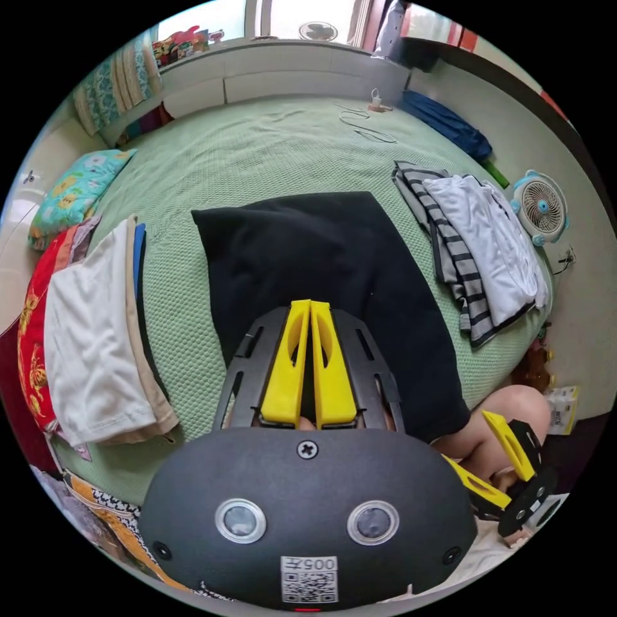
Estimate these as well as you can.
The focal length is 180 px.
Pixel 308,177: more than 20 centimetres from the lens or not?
Yes

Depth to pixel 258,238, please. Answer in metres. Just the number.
0.242

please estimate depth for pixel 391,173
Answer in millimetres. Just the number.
359

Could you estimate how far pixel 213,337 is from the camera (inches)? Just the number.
8.8

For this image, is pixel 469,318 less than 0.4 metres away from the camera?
Yes

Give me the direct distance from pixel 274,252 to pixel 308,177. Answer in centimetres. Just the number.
22.9

